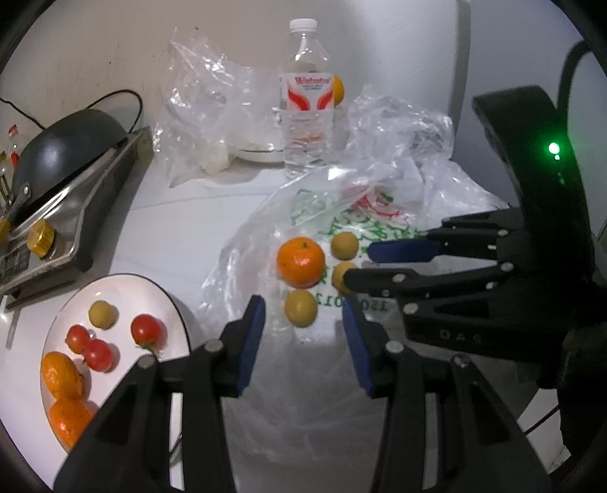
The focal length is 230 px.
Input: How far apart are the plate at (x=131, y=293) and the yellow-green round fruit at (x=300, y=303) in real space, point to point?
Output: 0.146 metres.
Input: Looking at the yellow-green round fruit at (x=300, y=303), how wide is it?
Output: 0.023 metres.
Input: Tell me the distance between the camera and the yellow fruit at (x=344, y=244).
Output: 0.208 metres.
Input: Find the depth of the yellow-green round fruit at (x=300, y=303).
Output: 0.158 metres.
